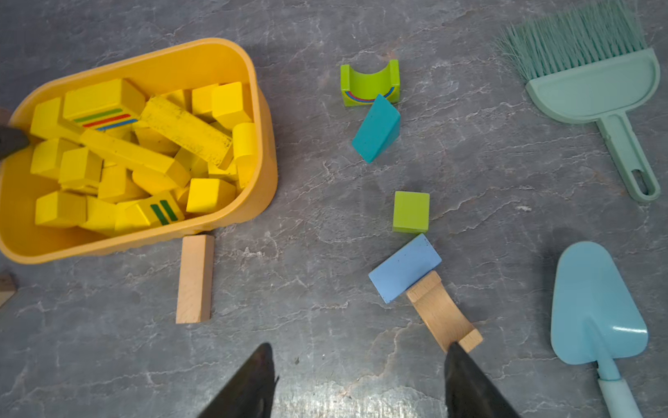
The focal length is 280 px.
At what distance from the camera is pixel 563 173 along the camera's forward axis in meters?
0.241

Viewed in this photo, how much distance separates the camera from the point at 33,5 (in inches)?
16.46

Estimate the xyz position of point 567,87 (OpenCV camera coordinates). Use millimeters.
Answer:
(229, -111, 249)

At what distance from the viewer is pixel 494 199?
0.816 feet

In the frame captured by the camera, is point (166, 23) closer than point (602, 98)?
No

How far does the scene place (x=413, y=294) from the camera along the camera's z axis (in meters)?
0.217

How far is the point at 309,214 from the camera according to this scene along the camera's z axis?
0.918ft

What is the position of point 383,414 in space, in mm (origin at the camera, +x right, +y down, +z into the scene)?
(42, 161, 231)

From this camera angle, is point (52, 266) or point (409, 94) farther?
point (52, 266)

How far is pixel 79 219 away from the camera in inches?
11.00

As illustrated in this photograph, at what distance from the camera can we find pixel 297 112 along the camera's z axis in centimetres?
30.6

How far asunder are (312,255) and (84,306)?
24.1 cm

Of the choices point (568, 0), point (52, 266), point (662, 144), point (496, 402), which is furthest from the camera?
point (52, 266)

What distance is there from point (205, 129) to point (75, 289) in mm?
213

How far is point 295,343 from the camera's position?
0.257 m

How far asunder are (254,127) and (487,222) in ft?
0.759

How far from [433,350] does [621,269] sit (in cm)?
17.4

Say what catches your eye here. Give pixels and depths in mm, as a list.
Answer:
- tan bar (194,277): 274 mm
- tan arch block (444,314): 227 mm
